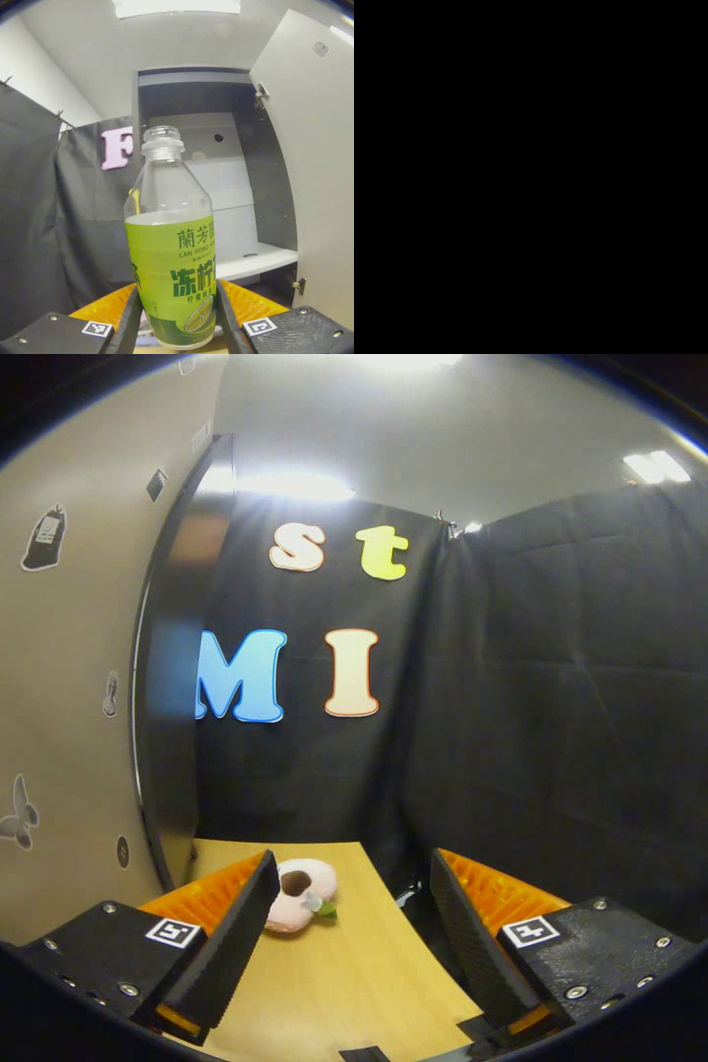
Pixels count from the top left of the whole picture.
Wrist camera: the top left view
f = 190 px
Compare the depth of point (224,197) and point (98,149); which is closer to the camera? point (224,197)
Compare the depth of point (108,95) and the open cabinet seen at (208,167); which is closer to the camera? open cabinet seen at (208,167)
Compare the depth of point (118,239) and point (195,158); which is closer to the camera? point (195,158)
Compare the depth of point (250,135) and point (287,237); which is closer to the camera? point (287,237)
